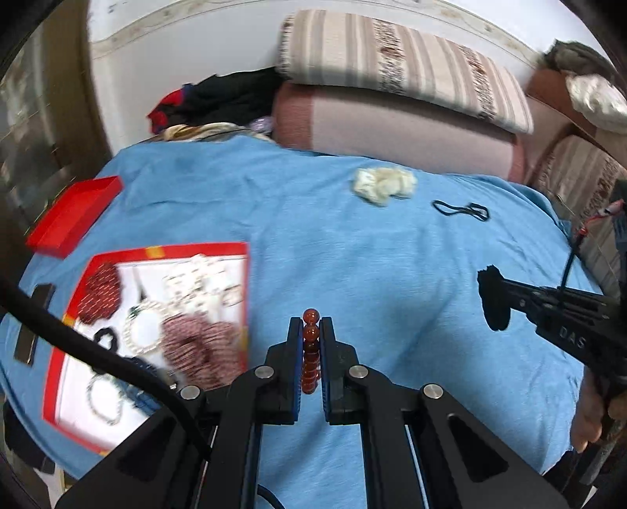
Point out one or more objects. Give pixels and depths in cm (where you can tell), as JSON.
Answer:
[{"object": "blue cloth", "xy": [392, 255], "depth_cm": 32.5}, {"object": "red tray", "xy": [245, 282]}]

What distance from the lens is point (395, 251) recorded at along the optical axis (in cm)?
32.9

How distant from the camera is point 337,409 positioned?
0.222 ft

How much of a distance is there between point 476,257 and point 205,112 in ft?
2.49

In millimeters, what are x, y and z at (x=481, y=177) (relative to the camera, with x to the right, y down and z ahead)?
(490, -246, 541)

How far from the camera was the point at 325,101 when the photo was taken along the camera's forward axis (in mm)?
493

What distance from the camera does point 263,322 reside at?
0.818 ft

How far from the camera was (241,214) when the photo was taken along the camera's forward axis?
1.199 feet

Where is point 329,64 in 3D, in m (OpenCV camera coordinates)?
(0.039, -0.437, 0.399)

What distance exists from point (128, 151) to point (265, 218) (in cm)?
51.0

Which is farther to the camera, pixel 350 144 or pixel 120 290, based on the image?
pixel 350 144

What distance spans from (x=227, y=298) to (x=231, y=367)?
7.4 centimetres

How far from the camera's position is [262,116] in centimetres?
57.7

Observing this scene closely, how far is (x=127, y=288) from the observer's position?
250 mm

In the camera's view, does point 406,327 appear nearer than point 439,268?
Yes

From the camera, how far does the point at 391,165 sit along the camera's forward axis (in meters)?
0.54

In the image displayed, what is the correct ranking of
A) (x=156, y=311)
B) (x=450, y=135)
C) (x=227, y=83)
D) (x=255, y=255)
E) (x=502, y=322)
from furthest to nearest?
(x=227, y=83), (x=450, y=135), (x=255, y=255), (x=156, y=311), (x=502, y=322)

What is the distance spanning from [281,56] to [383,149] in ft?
1.15
